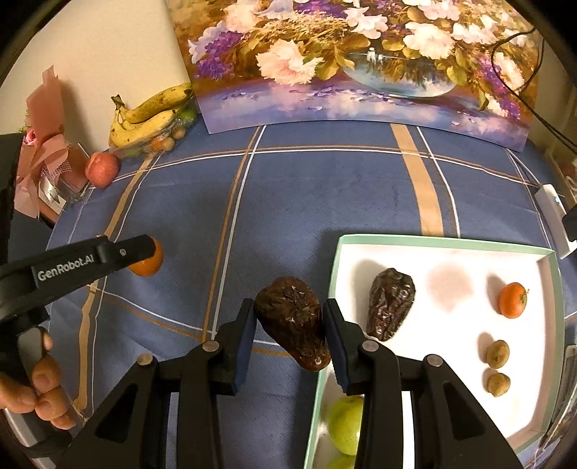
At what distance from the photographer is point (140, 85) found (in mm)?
289

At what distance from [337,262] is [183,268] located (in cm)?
15.9

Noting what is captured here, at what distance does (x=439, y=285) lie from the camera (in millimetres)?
164

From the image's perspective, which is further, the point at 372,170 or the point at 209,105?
the point at 209,105

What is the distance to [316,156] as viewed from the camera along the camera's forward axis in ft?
0.822

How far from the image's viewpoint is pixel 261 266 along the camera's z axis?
205 mm

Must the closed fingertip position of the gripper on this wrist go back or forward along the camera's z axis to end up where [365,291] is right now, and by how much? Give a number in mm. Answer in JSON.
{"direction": "forward", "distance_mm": 47}

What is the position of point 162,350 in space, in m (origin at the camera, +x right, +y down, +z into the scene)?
(-0.129, 0.107, 0.185)

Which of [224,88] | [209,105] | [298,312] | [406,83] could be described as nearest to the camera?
[298,312]

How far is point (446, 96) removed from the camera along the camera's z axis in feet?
0.654

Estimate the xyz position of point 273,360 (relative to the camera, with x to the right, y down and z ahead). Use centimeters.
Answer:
(-1.2, 9.5, 16.8)

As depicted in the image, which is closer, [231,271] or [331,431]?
[331,431]

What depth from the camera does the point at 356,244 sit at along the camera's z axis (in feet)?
0.583

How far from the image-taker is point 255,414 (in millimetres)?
148

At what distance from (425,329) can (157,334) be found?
0.259 meters

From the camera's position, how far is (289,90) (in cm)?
25.4

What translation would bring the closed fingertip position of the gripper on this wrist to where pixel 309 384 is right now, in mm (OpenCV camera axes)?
(17, 75, 25)

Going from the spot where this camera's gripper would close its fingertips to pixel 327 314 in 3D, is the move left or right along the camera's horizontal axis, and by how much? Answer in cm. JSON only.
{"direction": "right", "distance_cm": 1.9}

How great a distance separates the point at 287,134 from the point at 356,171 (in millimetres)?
120

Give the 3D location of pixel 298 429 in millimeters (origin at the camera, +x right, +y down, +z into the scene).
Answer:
(9, 151, 137)

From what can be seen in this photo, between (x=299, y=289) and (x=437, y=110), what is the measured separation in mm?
329

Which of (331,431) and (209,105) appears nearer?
(331,431)

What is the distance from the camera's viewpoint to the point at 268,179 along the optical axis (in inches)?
9.69

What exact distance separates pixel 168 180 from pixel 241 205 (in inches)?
5.81

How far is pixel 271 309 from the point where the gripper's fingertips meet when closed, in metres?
0.024

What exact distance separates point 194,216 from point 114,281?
0.497 feet

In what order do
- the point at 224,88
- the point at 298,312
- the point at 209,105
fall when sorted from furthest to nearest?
1. the point at 209,105
2. the point at 224,88
3. the point at 298,312
